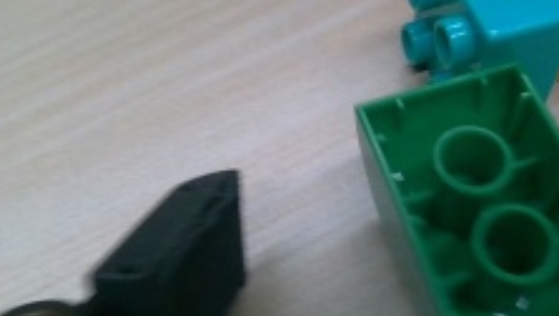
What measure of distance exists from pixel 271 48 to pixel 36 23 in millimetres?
63

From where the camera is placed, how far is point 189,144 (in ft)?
0.418

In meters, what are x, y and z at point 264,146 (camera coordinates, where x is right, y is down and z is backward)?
(-0.003, -0.002, -0.124)

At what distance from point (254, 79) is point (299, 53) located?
0.013 meters

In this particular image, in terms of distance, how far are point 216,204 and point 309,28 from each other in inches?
2.82

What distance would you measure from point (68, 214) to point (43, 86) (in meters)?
0.037

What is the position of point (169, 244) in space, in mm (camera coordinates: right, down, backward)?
(-13, 11, -71)

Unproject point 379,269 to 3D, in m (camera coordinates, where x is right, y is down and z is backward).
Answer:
(0.020, 0.022, -0.104)

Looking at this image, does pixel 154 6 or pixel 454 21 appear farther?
pixel 154 6

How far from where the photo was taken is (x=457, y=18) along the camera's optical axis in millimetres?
98

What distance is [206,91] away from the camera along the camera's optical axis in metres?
0.135

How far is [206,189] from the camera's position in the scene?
0.088 metres

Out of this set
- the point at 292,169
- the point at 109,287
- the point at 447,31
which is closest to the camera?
the point at 109,287

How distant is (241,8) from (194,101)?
0.102ft

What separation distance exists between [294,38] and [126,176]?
0.052 metres

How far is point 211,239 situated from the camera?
0.258 feet

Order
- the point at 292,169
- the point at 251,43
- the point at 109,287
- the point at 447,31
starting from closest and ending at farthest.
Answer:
the point at 109,287
the point at 447,31
the point at 292,169
the point at 251,43

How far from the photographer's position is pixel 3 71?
147 mm

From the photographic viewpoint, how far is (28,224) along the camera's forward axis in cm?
12.3

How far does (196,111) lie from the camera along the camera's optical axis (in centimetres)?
13.2

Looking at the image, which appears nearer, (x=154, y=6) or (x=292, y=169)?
(x=292, y=169)

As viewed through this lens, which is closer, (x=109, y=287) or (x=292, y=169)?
(x=109, y=287)

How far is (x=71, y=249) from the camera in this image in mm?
118
